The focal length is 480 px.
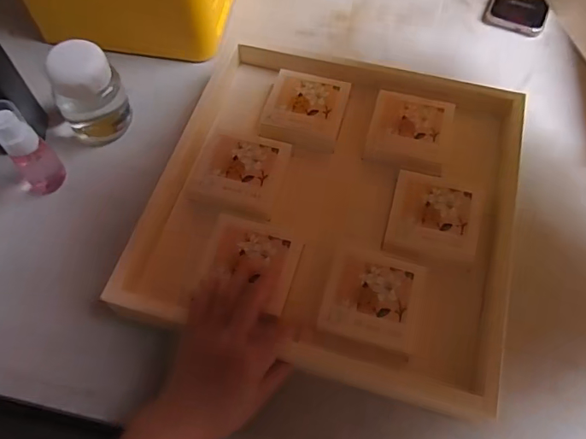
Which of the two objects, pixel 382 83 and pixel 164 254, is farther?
pixel 382 83

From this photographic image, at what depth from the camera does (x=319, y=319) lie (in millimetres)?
419

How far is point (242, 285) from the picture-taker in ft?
1.406

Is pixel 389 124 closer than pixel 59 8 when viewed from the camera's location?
Yes

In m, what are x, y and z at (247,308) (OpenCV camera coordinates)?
(-0.039, 0.076, 0.409)

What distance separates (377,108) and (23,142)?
1.212 feet

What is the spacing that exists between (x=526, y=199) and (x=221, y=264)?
0.345 m

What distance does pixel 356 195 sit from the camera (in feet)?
1.595

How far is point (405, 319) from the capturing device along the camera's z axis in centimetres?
42.1

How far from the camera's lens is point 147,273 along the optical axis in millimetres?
464

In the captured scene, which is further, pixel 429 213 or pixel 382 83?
pixel 382 83

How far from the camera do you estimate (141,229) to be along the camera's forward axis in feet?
1.541

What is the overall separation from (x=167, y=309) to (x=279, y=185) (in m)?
0.166

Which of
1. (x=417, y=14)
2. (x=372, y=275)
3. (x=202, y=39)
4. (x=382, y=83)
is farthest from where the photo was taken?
(x=417, y=14)

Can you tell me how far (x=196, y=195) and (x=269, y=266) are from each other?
4.50 inches

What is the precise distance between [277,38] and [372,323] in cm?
42.9

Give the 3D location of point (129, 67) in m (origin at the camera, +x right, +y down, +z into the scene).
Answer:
(-0.206, -0.192, 0.605)

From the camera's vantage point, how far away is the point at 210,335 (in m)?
0.383

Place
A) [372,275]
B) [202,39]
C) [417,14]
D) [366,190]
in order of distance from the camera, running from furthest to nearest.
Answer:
[417,14], [202,39], [366,190], [372,275]

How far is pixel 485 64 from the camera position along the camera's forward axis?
2.120ft

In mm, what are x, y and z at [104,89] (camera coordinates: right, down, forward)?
(-207, -143, 530)

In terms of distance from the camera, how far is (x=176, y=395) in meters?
0.365

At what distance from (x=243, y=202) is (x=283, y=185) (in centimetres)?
4.5
